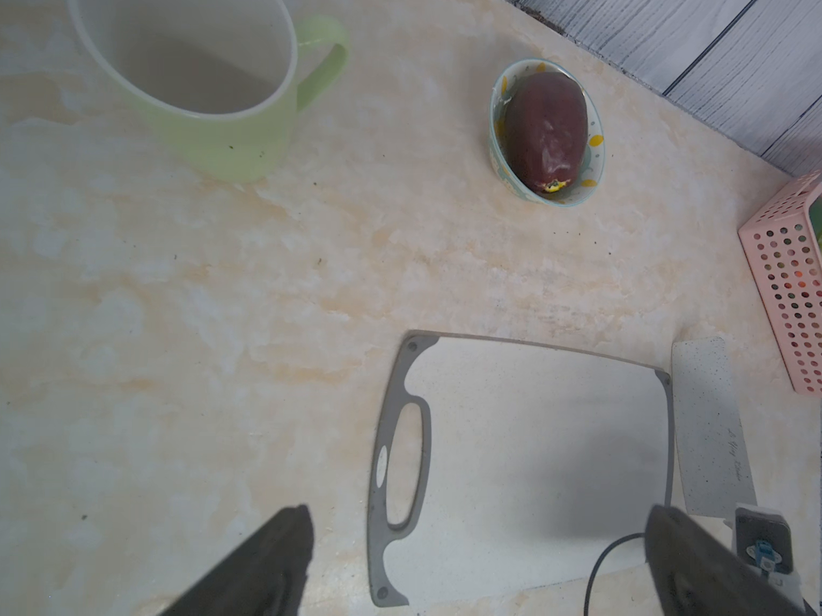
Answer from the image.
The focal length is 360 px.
> to get to the dark purple eggplant, which way does the gripper go and how far on each axis
Report lengths in cm.
6.5cm right, 8.4cm up and 25.5cm forward.
> Looking at the image, does the bowl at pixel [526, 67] sit to the right of the end effector?
yes
> Right or left: which way to slide the gripper toward the mug?
The mug? left.
> How far forward must the end effector still travel before its fingertips draw even with the mug? Report lengths in cm.
About 16.0cm, forward only.
> Moving forward 20cm along where it's aimed, does the hand stay short of the bowl?
yes
